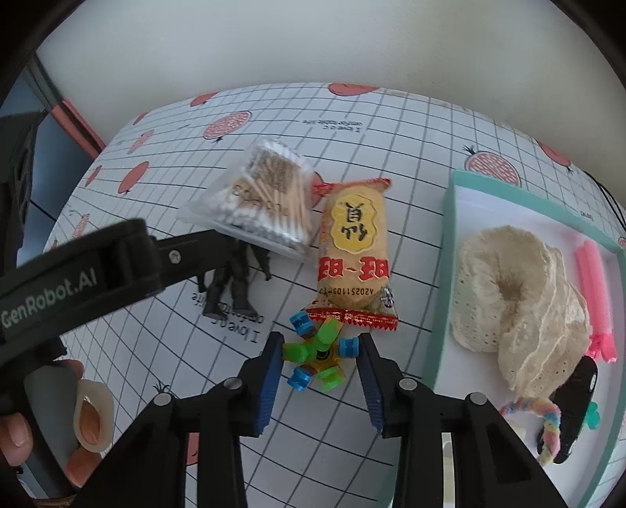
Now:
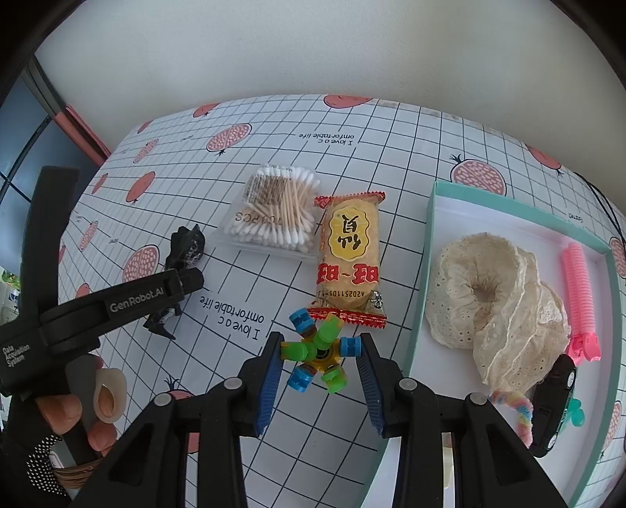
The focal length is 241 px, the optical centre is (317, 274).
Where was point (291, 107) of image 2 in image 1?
[294, 94]
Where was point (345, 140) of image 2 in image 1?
[352, 126]
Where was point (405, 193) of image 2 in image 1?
[420, 183]
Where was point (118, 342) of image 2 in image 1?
[105, 341]
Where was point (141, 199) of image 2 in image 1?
[133, 189]
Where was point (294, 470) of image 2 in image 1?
[299, 486]
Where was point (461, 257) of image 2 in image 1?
[482, 252]
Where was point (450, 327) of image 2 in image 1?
[475, 328]
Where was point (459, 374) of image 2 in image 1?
[481, 379]
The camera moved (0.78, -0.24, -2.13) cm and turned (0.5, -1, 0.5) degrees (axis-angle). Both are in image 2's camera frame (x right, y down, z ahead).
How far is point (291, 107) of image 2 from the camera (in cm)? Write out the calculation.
Same point in image 1: (294, 94)
Lens distortion: too large to triangulate
Depth by eye ≈ 28.6 cm
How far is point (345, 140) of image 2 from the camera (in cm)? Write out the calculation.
Same point in image 1: (352, 126)
Lens distortion: too large to triangulate
Depth by eye ≈ 23.5 cm
